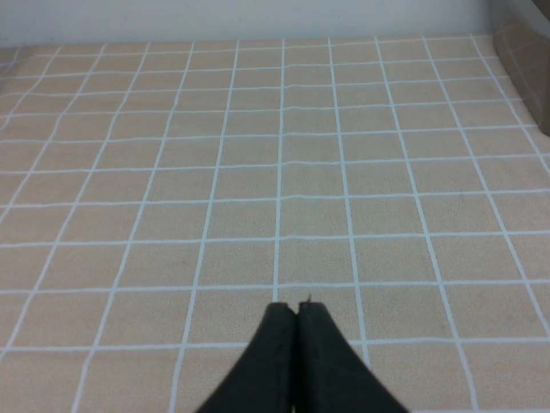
Q: Which is at a greater distance from the camera, the spot at pixel [176, 103] or the spot at pixel [128, 289]?
A: The spot at pixel [176, 103].
Q: Which is at a greater distance from the camera, the spot at pixel [4, 263] or the spot at pixel [140, 75]?
A: The spot at pixel [140, 75].
Q: Which is at a greater distance from the camera, the spot at pixel [393, 117] or the spot at pixel [101, 198]?
A: The spot at pixel [393, 117].
Q: Please determine how far apart the spot at pixel [101, 198] and the spot at pixel [408, 347] are. (in inches) A rough figure will do.
A: About 8 in.
Q: In this picture, how far from the camera is the spot at pixel [408, 347]? (in inches) A rough figure will do.
A: About 10 in.
Q: I'm wondering how far the spot at pixel [4, 263] is from the spot at pixel [176, 103]. (in inches) A rough figure will do.
A: About 7 in.
Q: Find the distance between the spot at pixel [393, 117] and the spot at pixel [128, 289]. (in inches) A rough figure will do.
A: About 9 in.
